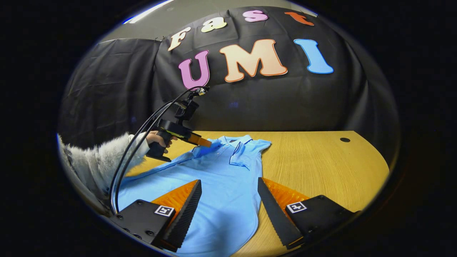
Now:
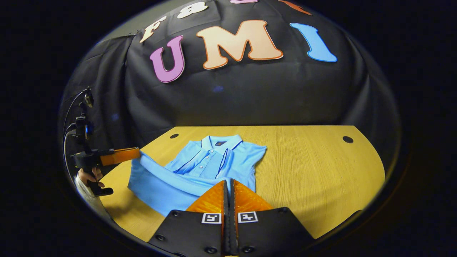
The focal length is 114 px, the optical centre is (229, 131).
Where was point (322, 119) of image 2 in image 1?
[322, 126]
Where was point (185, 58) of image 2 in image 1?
[210, 70]
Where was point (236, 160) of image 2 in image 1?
[246, 149]
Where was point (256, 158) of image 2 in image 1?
[263, 147]
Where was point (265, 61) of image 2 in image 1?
[273, 76]
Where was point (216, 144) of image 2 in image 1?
[230, 141]
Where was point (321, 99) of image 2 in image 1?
[320, 107]
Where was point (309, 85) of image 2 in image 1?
[309, 96]
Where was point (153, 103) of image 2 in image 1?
[177, 107]
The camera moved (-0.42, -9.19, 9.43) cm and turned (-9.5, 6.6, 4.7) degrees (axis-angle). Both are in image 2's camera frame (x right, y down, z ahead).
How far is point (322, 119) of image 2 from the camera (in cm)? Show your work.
Match in image 1: (322, 126)
Lens distortion: too large to triangulate
Depth ~ 42.8 cm
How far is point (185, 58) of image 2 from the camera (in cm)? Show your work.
Match in image 1: (210, 70)
Lens distortion: too large to triangulate
Depth ~ 43.2 cm
